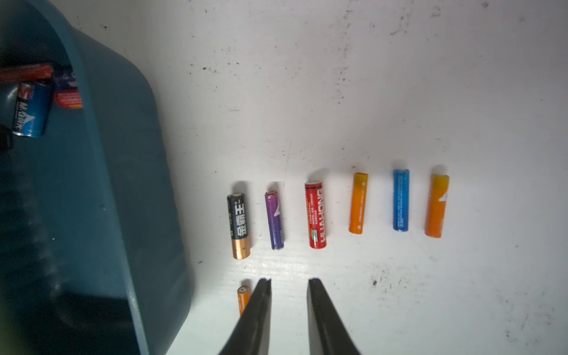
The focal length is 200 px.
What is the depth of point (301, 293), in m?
0.169
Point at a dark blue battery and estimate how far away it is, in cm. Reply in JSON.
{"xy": [401, 175], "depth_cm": 14.1}
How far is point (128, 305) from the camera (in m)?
0.185
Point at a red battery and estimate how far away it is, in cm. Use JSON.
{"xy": [314, 186], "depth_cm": 14.3}
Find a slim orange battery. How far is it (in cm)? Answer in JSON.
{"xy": [243, 292], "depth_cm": 16.5}
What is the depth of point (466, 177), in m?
0.145
